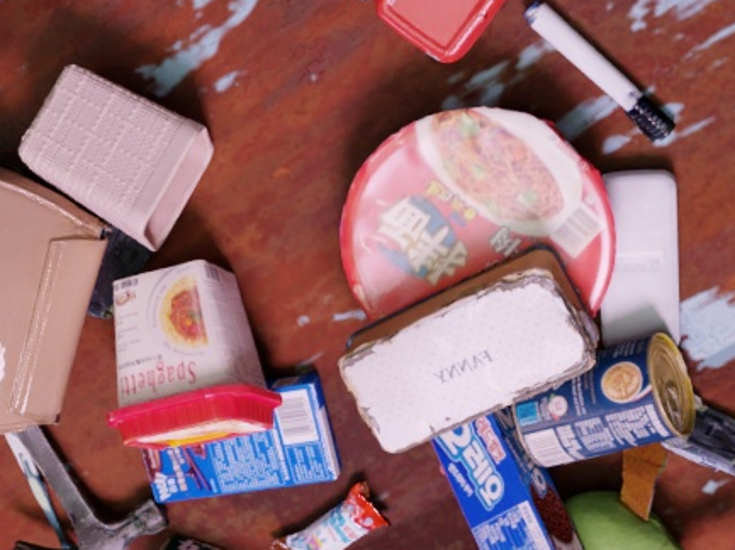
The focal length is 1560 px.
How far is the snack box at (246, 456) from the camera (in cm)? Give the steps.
Edge pixels: (143, 463), (330, 421)
Actual size ≈ 15.4 cm
Size in the image = √((330 − 143)² + (463 − 421)²) = 192 px
Distance from the camera = focal length × actual size / size in the image = 1560 × 15.4 / 192 = 125.1 cm
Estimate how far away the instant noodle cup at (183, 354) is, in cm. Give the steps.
Edge pixels: (194, 261), (194, 444)
Actual size ≈ 13.8 cm
Size in the image = 444 − 261 = 183 px
Distance from the camera = focal length × actual size / size in the image = 1560 × 13.8 / 183 = 117.6 cm
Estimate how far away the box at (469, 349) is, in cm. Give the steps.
Edge pixels: (357, 408), (580, 301)
Actual size ≈ 17.3 cm
Size in the image = √((580 − 357)² + (408 − 301)²) = 247 px
Distance from the camera = focal length × actual size / size in the image = 1560 × 17.3 / 247 = 109.3 cm
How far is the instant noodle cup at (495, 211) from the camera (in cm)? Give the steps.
Edge pixels: (340, 216), (612, 216)
Actual size ≈ 19.3 cm
Size in the image = 612 − 340 = 272 px
Distance from the camera = focal length × actual size / size in the image = 1560 × 19.3 / 272 = 110.7 cm
